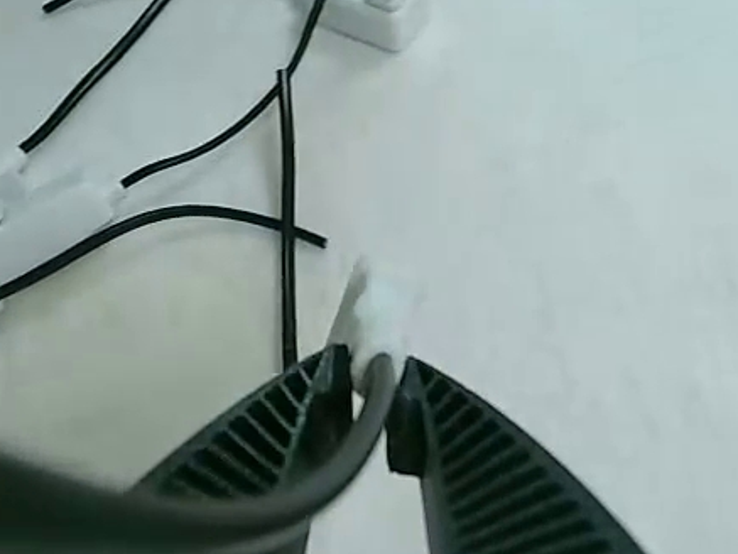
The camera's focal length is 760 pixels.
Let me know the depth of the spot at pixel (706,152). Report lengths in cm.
29.9
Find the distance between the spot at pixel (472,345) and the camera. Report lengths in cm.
27.2
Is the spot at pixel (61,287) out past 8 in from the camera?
Yes.
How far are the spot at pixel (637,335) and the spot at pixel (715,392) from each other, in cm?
3.2
